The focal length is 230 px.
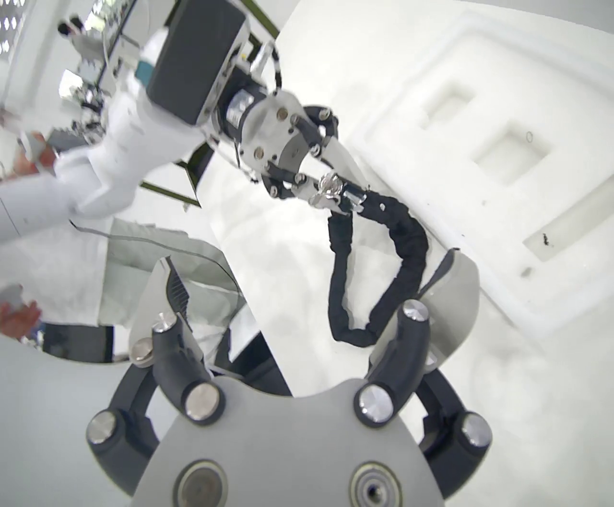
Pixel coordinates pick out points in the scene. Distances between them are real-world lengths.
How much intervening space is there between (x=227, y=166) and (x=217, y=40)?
0.546 m

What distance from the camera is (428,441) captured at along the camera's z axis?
6.9cm

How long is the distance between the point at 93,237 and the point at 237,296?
1.789 feet

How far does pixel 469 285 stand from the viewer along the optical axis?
0.081m

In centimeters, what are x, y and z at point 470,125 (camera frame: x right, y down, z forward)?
(19.2, -13.3, 23.6)

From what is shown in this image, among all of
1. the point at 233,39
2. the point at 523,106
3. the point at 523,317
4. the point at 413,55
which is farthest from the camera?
the point at 413,55

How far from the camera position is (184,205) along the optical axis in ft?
7.073

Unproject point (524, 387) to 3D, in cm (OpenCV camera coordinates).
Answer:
(22.4, 13.8, 20.0)

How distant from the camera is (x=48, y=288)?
1.896ft

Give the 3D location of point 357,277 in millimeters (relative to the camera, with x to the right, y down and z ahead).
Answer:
(88, 46, 331)

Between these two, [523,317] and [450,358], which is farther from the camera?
[450,358]

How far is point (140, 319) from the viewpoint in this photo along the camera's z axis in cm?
9.1

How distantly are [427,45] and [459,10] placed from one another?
6.1cm

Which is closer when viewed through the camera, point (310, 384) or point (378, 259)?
point (378, 259)

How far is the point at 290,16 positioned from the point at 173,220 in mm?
2117

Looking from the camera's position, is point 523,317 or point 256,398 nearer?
point 256,398

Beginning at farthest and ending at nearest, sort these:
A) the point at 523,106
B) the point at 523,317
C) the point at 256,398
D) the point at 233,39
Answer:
the point at 523,106 → the point at 523,317 → the point at 233,39 → the point at 256,398

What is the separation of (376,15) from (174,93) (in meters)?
0.450

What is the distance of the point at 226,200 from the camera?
1.992ft

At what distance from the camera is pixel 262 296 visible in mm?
457

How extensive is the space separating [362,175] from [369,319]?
19.6 cm

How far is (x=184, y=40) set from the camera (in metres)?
0.113

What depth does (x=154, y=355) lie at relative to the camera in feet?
0.248
